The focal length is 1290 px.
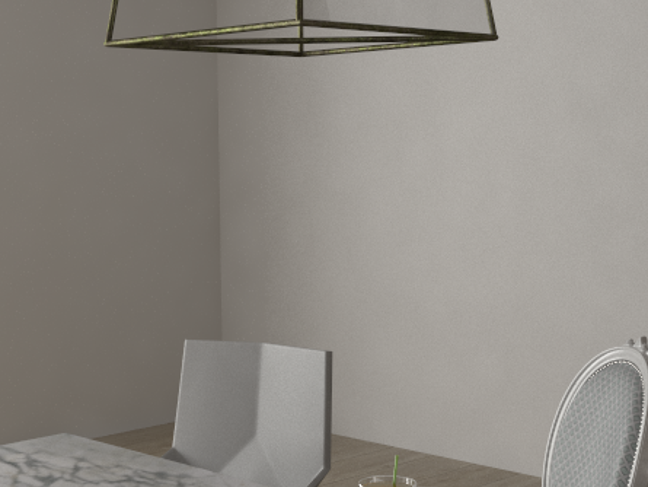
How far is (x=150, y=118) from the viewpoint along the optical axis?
17.4ft

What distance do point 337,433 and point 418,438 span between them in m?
0.43

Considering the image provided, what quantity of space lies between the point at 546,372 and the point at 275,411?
6.46ft

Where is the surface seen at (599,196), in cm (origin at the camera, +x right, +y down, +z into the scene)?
(90, -16, 428)

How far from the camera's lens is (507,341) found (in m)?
4.58

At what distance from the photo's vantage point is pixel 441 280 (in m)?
4.76

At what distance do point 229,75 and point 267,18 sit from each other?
1.07ft

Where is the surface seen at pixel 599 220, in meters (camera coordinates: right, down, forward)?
(0.90, -0.07, 4.28)

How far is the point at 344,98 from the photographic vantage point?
5046mm

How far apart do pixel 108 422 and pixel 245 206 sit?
3.50 feet

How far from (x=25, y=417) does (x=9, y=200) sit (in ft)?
2.75

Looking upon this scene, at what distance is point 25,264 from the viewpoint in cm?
491

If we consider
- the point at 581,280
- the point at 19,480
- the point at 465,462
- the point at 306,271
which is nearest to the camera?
the point at 19,480

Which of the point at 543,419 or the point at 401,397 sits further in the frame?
the point at 401,397

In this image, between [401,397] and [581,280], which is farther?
[401,397]

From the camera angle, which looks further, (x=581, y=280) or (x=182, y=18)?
(x=182, y=18)

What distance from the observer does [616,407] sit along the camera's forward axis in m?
2.12

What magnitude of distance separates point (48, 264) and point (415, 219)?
4.69 ft

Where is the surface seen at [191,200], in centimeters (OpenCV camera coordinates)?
(-57, -18, 548)

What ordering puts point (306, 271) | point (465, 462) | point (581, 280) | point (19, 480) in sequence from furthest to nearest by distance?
1. point (306, 271)
2. point (465, 462)
3. point (581, 280)
4. point (19, 480)

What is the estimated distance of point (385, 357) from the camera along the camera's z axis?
498 centimetres

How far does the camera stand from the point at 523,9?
175 inches

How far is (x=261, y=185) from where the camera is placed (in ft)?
17.7
